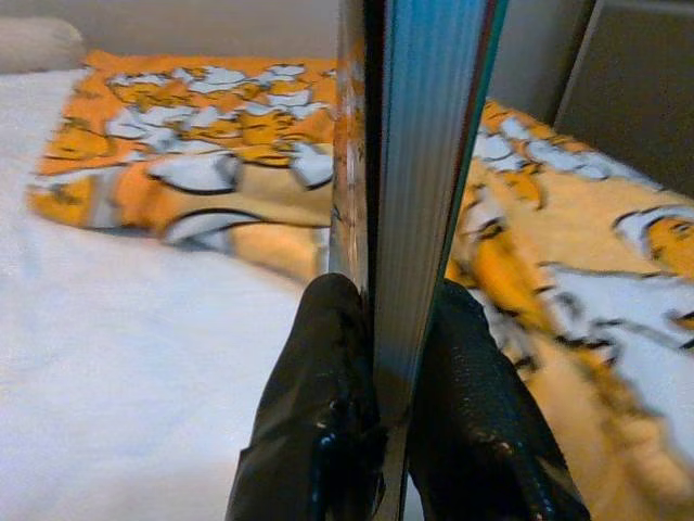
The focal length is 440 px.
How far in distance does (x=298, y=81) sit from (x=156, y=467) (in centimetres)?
92.4

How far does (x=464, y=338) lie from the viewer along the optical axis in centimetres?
6.7

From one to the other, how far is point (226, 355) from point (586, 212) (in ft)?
1.55

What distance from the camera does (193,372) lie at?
33.9cm

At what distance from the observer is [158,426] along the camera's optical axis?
1.001ft

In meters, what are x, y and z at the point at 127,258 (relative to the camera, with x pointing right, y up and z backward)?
(-0.224, -0.002, -0.446)

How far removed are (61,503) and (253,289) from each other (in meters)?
0.21

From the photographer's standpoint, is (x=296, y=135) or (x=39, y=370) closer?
(x=39, y=370)

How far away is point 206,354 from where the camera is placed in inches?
13.88

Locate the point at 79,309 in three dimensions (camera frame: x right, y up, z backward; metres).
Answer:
(-0.237, -0.047, -0.387)

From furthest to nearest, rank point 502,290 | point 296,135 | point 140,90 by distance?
1. point 140,90
2. point 296,135
3. point 502,290

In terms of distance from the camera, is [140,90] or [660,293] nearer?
[660,293]

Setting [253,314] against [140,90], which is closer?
[253,314]

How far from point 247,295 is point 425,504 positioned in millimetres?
355

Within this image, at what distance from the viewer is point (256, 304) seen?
1.302 ft

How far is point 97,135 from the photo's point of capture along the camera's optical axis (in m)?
0.69

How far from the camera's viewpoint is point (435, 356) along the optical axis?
0.220 ft

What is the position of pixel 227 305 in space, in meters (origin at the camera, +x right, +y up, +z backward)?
(-0.108, -0.044, -0.395)

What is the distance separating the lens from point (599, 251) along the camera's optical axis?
458 millimetres

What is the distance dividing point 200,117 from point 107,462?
62.8cm

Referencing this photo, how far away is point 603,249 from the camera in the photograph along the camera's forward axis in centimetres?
46.6

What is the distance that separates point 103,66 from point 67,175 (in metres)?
0.61

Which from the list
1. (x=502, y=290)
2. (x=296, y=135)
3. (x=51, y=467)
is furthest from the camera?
(x=296, y=135)
